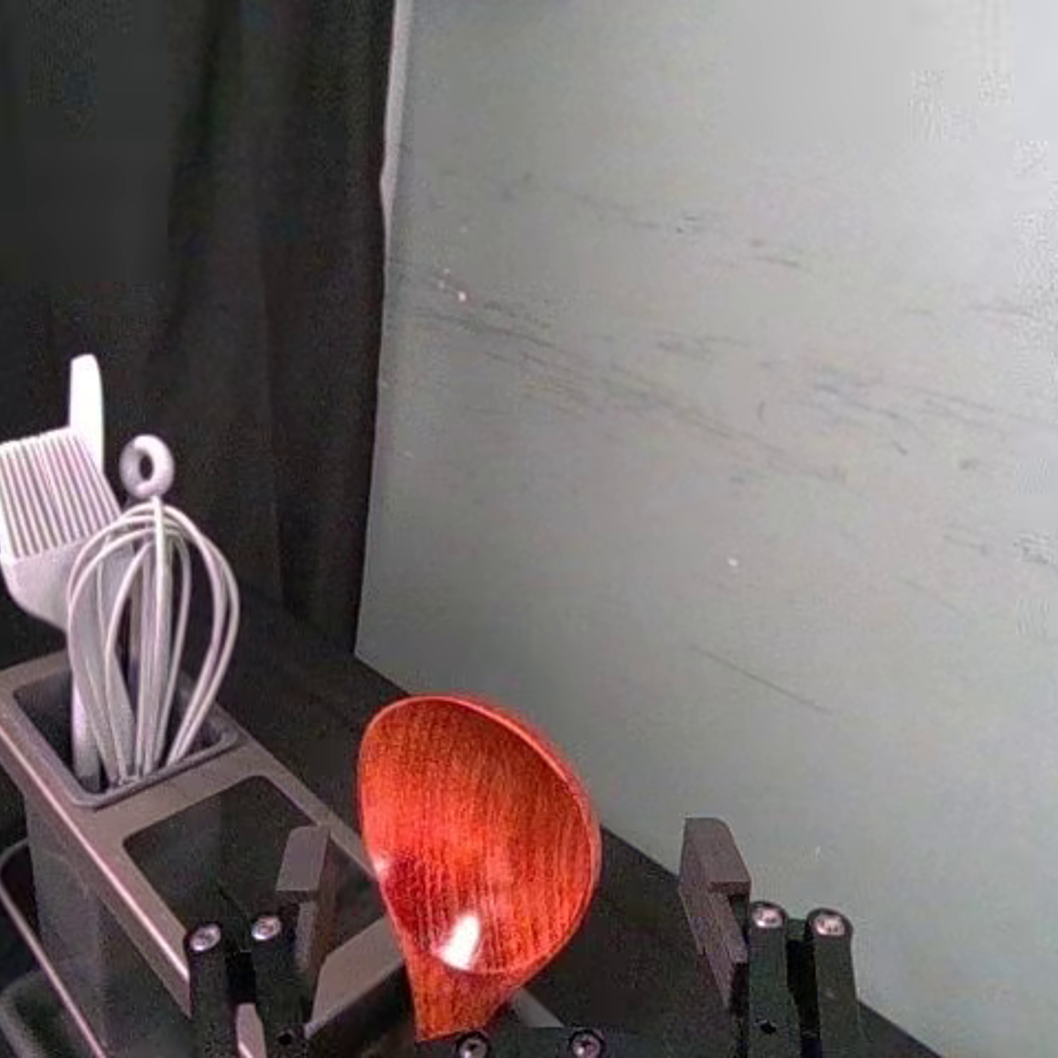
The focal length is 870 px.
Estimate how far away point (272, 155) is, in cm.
78.3
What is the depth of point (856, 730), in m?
0.679
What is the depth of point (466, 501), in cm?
88.6
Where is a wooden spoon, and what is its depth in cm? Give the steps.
Position in the image: (481, 836)
Endpoints: (444, 698), (521, 983)
Apparent span = sqrt((521 - 444)**2 + (983 - 698)**2) = 295 px
Real span ~ 6.5 cm
Distance from the camera = focal length * real span / apparent span = 870 * 6.5 / 295 = 19.2 cm
